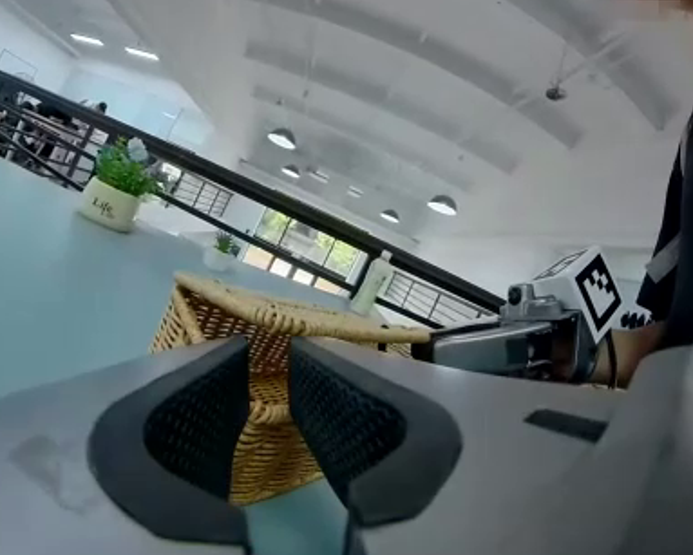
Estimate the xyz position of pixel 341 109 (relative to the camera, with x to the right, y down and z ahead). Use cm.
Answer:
(3.5, -303.6, 445.6)

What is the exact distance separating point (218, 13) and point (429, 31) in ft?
9.684

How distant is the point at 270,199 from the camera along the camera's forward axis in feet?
3.464

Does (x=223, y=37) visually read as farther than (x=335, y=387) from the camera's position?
Yes

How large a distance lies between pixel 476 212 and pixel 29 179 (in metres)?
6.739

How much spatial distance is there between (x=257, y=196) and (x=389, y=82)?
370.7 centimetres

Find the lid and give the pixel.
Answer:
[299,319]

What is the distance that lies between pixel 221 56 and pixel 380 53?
261.1 cm

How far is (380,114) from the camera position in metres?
4.307

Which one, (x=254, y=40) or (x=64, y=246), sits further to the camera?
(x=254, y=40)

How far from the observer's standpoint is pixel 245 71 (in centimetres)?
395.4

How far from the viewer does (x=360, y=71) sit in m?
3.433

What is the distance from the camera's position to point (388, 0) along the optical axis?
7.126 feet

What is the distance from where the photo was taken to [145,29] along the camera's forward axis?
156.6 cm

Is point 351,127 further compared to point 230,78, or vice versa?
point 351,127

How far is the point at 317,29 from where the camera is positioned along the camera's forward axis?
2789 mm

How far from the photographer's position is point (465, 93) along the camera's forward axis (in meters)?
3.285

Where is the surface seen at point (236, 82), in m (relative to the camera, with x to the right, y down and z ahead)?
(-1.984, -3.752, 4.085)
